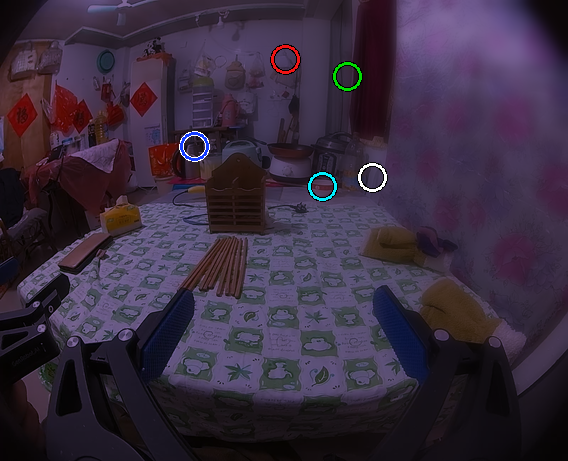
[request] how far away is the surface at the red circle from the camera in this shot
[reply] Depth: 204.1 centimeters.
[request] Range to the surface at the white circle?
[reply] 108.9 centimeters from the camera.
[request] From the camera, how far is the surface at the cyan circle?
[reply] Its depth is about 91.3 centimeters.
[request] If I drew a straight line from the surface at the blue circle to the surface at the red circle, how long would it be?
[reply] Around 182.4 centimeters, point to point.
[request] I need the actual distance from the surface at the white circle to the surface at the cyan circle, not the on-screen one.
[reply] Best guess: 37.0 centimeters.
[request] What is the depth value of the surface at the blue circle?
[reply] I'd estimate 119.8 centimeters.
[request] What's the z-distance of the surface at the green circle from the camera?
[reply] The surface at the green circle sits about 207.4 centimeters away.
